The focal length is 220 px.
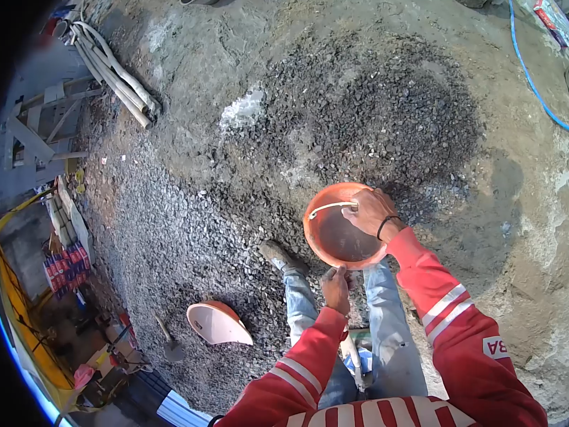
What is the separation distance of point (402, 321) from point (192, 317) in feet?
4.58

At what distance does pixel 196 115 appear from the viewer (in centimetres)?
113.0

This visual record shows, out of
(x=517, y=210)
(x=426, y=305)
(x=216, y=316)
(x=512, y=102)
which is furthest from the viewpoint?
(x=216, y=316)

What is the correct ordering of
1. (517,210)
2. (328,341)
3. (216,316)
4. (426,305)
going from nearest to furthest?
(426,305)
(328,341)
(517,210)
(216,316)

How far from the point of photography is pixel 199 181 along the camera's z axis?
4.092ft

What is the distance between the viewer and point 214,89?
1.05 metres

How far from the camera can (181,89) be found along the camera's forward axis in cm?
111.7

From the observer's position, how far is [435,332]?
0.26m

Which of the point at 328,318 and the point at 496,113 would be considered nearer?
the point at 328,318

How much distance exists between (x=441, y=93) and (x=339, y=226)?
706mm

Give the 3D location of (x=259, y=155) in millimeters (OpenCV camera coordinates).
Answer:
(-133, -295, 1088)

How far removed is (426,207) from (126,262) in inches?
101.65

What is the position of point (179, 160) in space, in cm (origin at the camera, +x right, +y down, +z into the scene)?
(-68.9, -33.6, 127.0)

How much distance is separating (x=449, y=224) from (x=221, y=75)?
4.836 ft

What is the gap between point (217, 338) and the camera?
143.2 centimetres

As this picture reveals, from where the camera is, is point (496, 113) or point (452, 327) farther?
point (496, 113)

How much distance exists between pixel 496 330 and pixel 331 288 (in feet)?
1.20

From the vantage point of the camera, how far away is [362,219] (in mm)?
384

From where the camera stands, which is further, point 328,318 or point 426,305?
point 328,318

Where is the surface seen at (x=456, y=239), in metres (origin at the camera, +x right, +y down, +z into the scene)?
(0.933, 0.145, 0.915)

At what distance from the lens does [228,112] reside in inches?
42.47

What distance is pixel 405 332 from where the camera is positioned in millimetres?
474

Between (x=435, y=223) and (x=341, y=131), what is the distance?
66.2 centimetres
